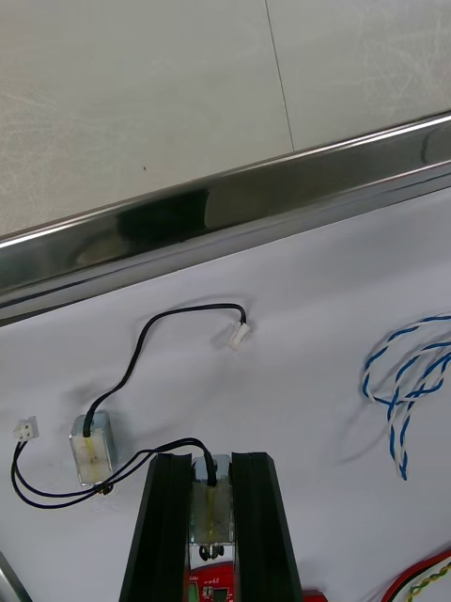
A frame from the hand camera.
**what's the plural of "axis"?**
Axes

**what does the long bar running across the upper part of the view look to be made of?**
It looks like shiny polished metal, possibly stainless steel.

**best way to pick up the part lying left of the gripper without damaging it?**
Grip it by its metal body and avoid pulling on the thin black wires.

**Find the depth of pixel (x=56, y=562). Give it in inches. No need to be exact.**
5 inches.

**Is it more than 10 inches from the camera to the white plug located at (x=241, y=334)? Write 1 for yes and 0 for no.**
0

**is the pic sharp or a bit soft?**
A bit soft

